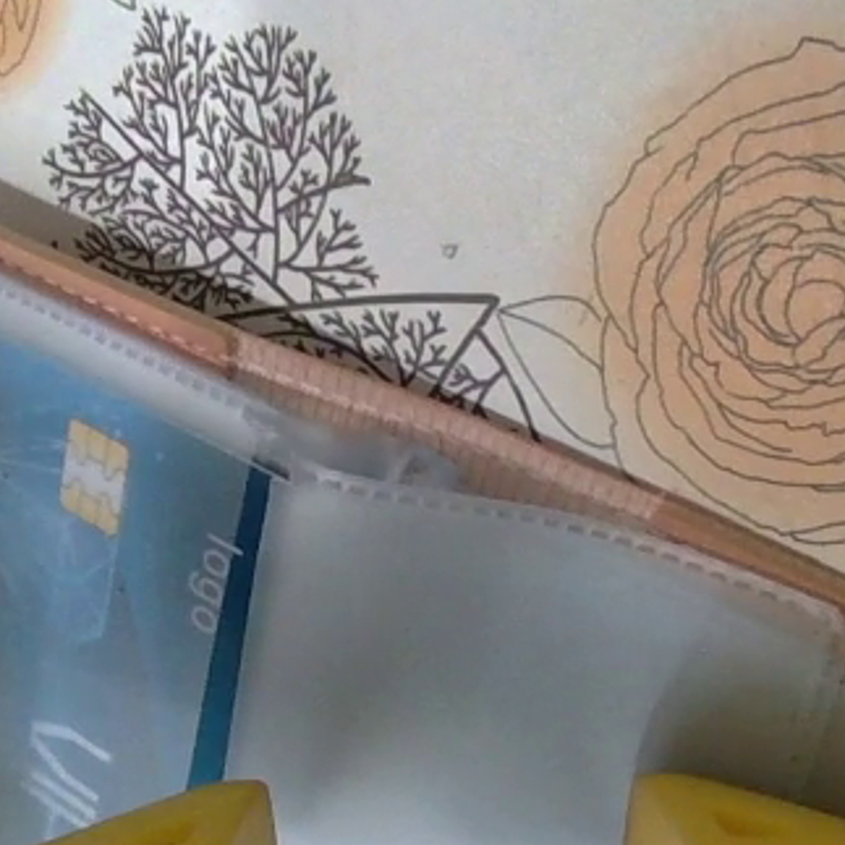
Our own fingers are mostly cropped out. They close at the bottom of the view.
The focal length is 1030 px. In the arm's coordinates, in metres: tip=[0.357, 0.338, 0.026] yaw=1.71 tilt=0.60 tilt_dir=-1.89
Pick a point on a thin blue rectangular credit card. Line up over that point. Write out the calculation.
Thin blue rectangular credit card: at (85, 537)
Going straight down, the gripper lands at: (488, 798)
Gap right in the picture: about -0.049 m
Gap up in the picture: about 0.020 m
Picture right, in the arm's axes = (cos(yaw), sin(yaw)) = (cos(1.71), sin(1.71)) = (-0.139, 0.990)
Picture up, in the arm's axes = (-sin(yaw), cos(yaw)) = (-0.990, -0.139)
Move = gap right * picture right + gap up * picture up = -0.049 * (-0.139, 0.990) + 0.020 * (-0.990, -0.139) = (-0.013, -0.051) m
New position = tip + move = (0.357, 0.338) + (-0.013, -0.051) = (0.344, 0.287) m
Length of the move = sqrt((-0.013)^2 + (-0.051)^2) = 0.053 m
Lined up to begin with (within 0.02 m)? 0.053 >= 0.02, so no
